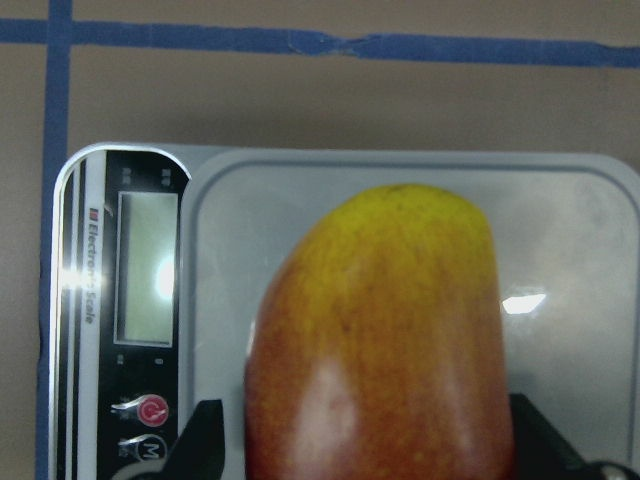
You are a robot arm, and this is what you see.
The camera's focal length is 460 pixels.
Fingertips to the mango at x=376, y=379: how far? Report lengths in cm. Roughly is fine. 7 centimetres.
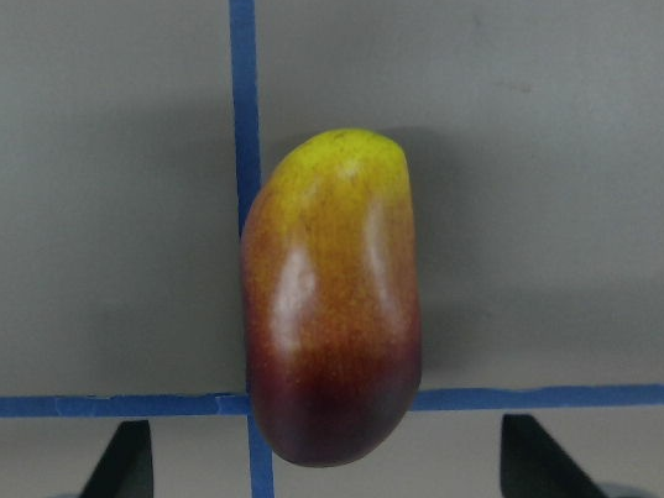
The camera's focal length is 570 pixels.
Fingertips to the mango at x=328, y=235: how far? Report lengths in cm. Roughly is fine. 6 centimetres.
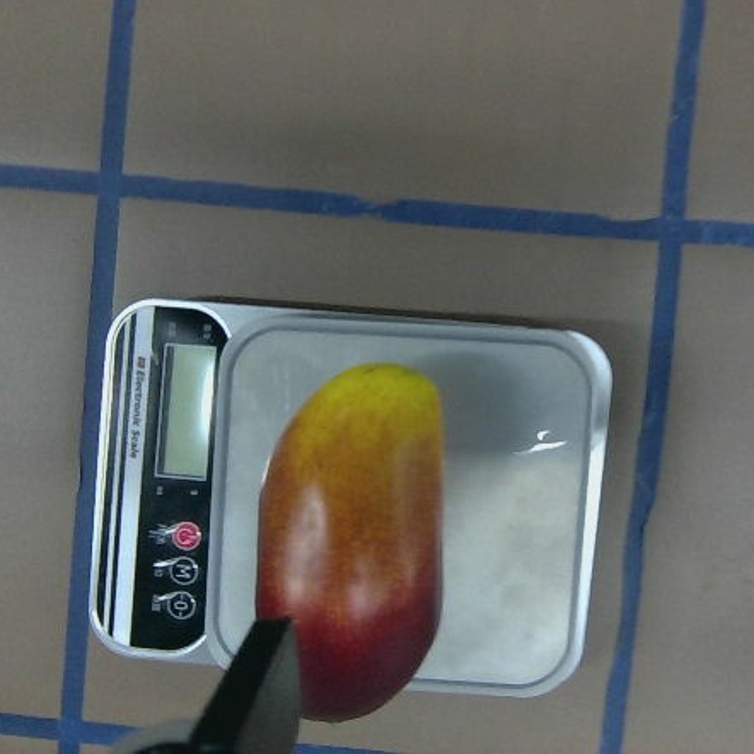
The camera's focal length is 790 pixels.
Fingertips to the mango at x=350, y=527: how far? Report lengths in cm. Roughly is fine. 10 centimetres.
